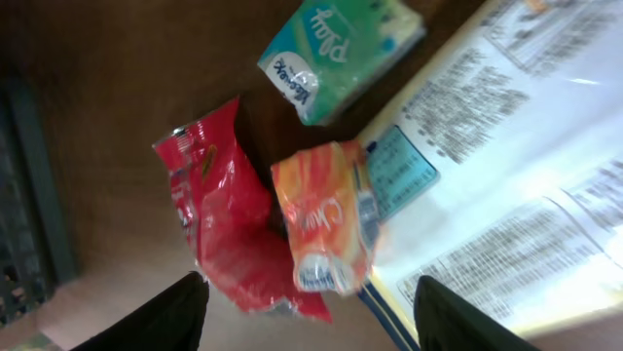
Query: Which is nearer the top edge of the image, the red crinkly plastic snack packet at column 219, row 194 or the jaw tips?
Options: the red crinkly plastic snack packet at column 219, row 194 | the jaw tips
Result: the red crinkly plastic snack packet at column 219, row 194
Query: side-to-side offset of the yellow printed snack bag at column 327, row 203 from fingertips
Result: right: 0.9 centimetres
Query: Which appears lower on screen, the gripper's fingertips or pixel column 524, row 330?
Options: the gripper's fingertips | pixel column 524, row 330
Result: pixel column 524, row 330
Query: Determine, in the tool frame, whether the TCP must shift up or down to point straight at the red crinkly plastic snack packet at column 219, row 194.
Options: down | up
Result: down
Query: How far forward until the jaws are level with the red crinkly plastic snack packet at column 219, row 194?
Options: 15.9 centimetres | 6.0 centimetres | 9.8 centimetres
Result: 9.8 centimetres
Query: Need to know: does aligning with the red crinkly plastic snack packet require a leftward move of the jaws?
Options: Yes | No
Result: Yes
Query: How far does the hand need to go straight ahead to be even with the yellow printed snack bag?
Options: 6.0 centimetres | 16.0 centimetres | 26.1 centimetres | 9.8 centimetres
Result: 6.0 centimetres
